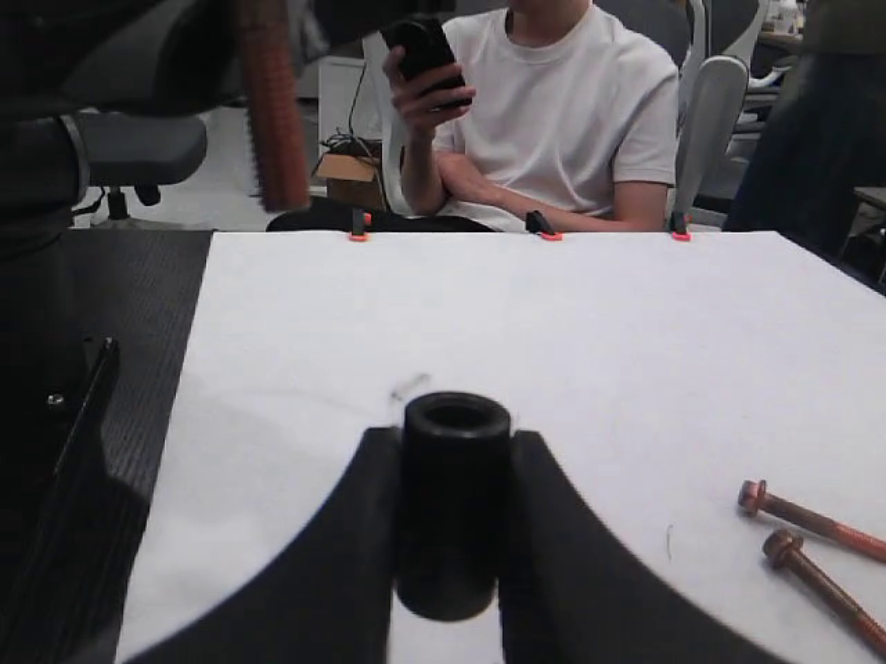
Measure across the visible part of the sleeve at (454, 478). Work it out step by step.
True size ≈ 3.7 cm
Edge pixels: (443, 622), (461, 391)
Apparent size = √((461 − 443)² + (622 − 391)²) = 232 px
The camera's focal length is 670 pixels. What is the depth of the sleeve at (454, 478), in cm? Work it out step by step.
Distance from the camera = focal length × true size ÷ apparent size = 670 × 3.7 ÷ 232 = 10.7 cm
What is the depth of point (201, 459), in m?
0.341
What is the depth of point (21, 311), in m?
0.324
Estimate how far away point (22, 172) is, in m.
0.303
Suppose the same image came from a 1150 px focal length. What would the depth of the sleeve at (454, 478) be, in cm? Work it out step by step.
Distance from the camera = focal length × true size ÷ apparent size = 1150 × 3.7 ÷ 232 = 18.3 cm
